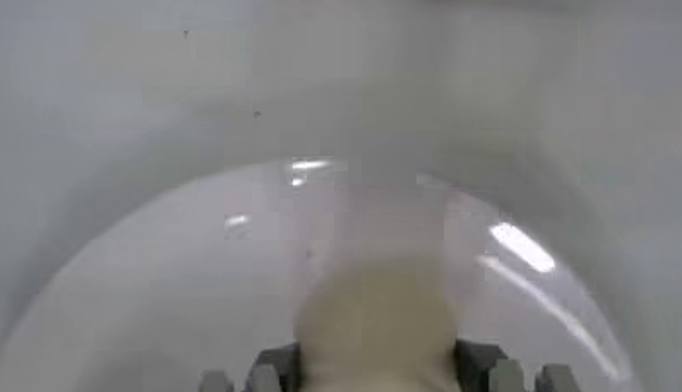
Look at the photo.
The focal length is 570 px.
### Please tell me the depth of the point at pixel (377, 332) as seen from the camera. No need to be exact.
~22 centimeters

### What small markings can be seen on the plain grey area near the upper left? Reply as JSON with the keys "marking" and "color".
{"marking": "tiny specks", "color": "dark"}

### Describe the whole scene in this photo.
The view is blurry and mostly pale grey, with a large, shiny, curved shape filling the lower part. At the bottom, a rounded beige object sits between dark and grey gripper fingers. Bright reflections show on the glossy surface, and a few tiny dark specks are scattered about.

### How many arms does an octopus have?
Eight arms

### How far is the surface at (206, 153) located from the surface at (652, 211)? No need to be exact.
~24 centimeters

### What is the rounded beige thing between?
It is between the dark and grey gripper fingers at the bottom of the photo.

